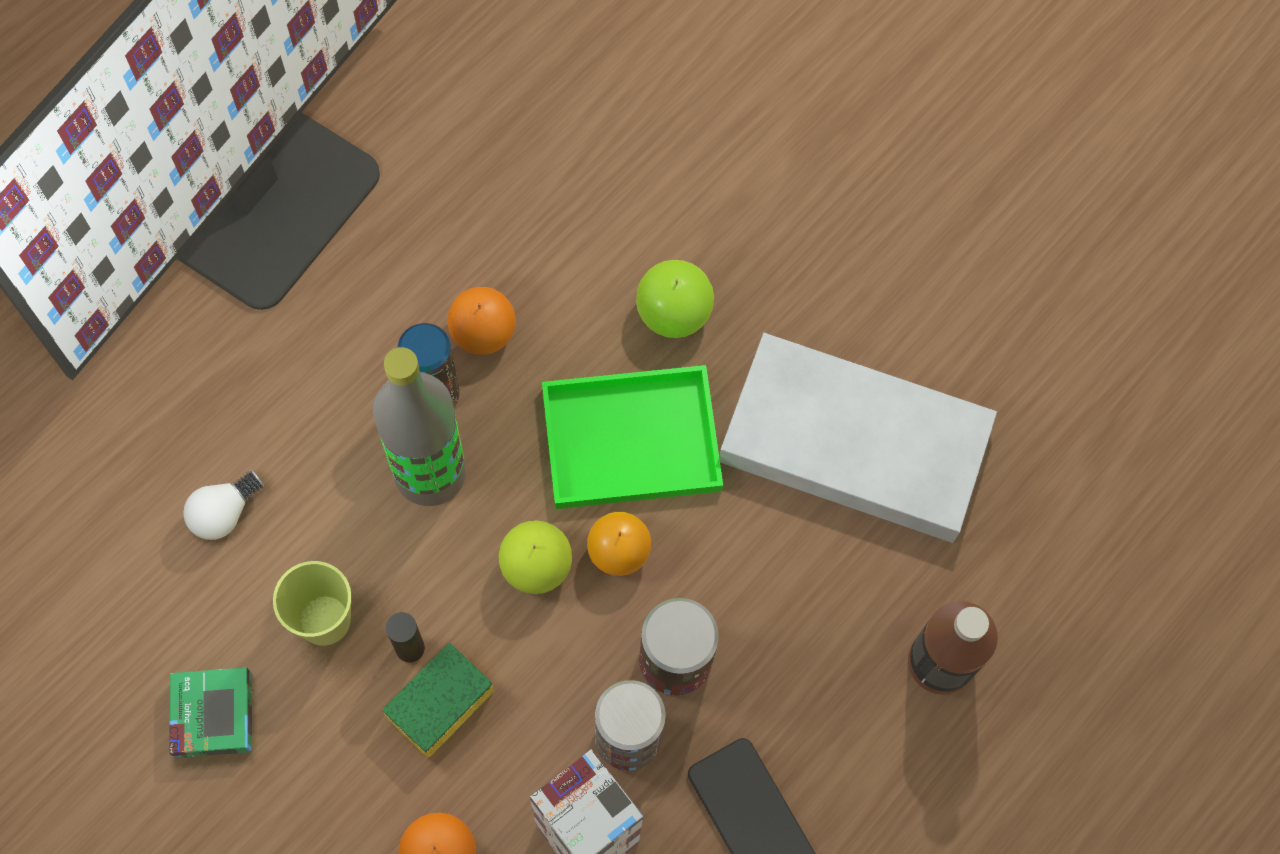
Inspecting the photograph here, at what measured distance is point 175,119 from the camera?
5.558ft

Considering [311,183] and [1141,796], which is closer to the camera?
[1141,796]

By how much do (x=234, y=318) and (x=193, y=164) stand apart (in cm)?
21.5

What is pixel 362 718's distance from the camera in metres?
1.79

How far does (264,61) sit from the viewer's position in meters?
1.78

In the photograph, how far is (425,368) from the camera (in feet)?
5.83

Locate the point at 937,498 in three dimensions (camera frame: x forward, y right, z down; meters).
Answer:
(1.840, 0.306, 0.074)

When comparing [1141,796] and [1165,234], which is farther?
[1165,234]

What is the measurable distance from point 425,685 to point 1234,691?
817 mm

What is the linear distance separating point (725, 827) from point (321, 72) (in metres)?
0.89

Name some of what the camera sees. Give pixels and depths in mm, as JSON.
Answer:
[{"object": "sponge", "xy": [438, 700], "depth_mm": 1758}, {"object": "can", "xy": [678, 646], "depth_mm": 1708}]

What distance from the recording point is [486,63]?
2051mm

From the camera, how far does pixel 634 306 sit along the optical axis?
6.399 ft

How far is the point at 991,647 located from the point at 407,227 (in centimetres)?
78.1

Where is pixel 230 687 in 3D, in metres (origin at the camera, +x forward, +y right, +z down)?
(1.769, -0.405, 0.257)

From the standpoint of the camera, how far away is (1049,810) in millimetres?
1772

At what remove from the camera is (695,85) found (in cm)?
204.8

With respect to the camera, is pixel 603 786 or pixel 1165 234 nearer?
pixel 603 786
